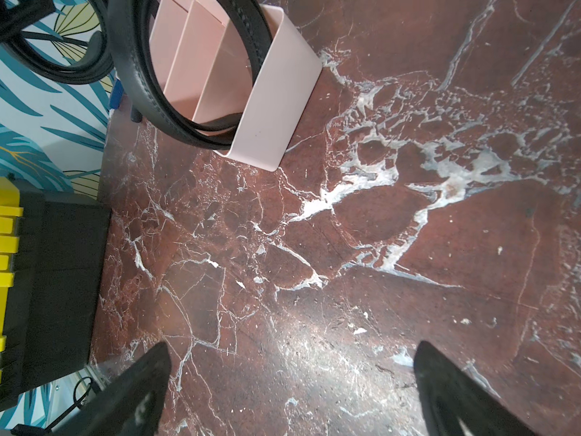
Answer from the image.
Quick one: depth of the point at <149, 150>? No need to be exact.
Roughly 17 inches.
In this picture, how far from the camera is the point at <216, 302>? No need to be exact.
Roughly 12 inches.
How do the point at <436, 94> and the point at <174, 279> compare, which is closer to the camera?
The point at <436, 94>.
